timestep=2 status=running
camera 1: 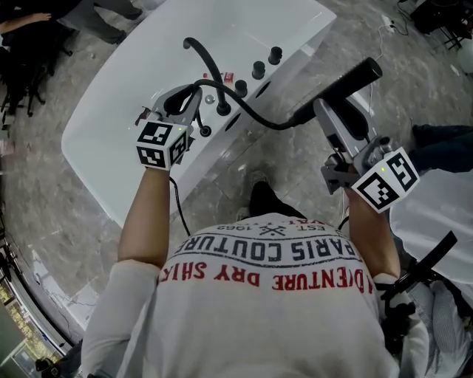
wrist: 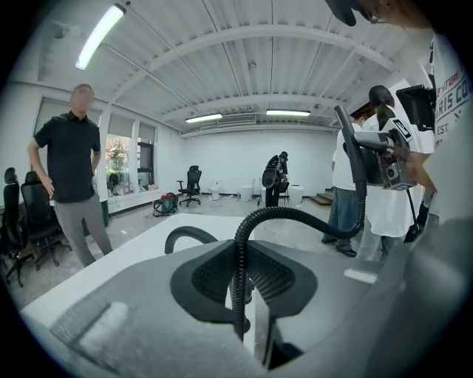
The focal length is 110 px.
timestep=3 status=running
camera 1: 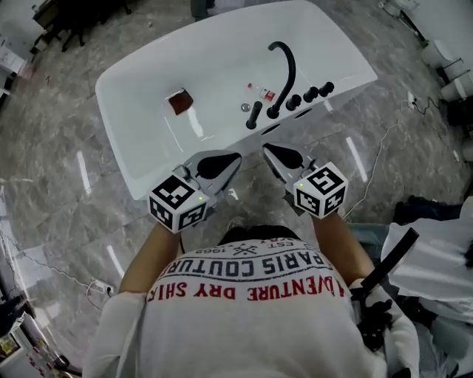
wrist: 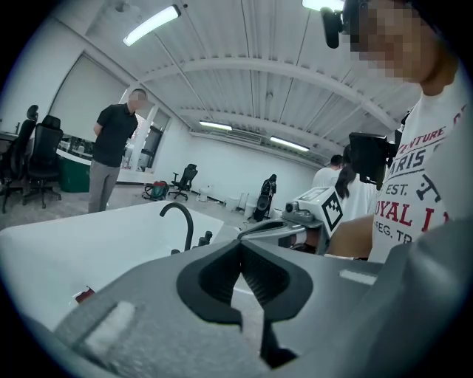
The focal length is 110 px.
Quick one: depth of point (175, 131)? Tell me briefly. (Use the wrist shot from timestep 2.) That's 12.6 ft.
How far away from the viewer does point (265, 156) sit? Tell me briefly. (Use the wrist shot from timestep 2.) 12.5 ft, roughly.
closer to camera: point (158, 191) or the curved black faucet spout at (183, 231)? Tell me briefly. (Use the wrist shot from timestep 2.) The curved black faucet spout at (183, 231).
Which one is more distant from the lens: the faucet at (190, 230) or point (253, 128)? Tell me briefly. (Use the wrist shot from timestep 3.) Probably point (253, 128).
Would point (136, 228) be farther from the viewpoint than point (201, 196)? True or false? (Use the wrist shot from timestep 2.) False
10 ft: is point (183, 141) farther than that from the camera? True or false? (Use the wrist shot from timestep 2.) True
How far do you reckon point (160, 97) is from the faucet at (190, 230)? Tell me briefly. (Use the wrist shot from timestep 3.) Roughly 13.1 ft.
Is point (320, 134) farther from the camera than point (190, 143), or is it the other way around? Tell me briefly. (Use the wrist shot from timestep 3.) Point (190, 143) sits farther back.
